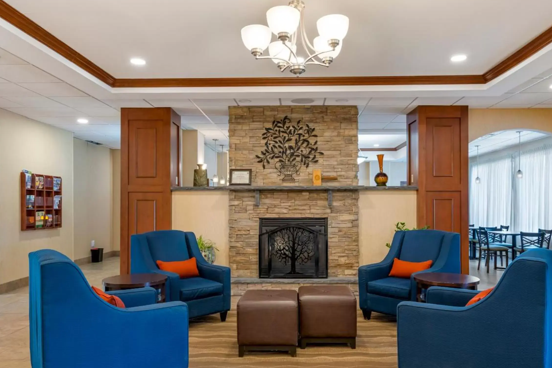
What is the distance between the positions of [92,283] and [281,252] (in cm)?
304

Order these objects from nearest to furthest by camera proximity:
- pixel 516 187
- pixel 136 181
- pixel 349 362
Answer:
pixel 349 362 < pixel 136 181 < pixel 516 187

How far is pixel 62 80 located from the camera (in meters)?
4.89

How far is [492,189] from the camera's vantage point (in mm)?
10783

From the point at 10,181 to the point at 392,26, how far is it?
5866 millimetres

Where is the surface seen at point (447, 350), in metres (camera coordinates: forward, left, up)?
(2.48, -1.05, -1.02)

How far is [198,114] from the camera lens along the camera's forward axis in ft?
22.1

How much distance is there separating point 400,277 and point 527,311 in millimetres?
2265

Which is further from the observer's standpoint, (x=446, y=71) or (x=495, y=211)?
(x=495, y=211)

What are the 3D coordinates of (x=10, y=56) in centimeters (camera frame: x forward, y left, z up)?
(419, 252, 120)

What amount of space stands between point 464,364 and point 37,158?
7142 millimetres

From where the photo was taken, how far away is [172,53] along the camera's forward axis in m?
4.46

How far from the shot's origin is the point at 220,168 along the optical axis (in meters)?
12.6

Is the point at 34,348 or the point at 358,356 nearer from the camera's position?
the point at 34,348

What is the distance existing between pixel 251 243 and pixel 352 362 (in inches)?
125

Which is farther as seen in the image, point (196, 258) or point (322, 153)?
point (322, 153)

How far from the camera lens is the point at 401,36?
3.97 m

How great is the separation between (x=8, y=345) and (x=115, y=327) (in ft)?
6.67

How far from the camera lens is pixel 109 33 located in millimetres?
3991

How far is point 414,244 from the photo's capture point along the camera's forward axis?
466cm

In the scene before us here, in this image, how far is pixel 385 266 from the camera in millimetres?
4592

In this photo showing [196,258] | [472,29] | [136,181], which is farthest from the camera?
[136,181]

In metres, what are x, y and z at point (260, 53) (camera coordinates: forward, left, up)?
(3.20, 0.11, 0.97)
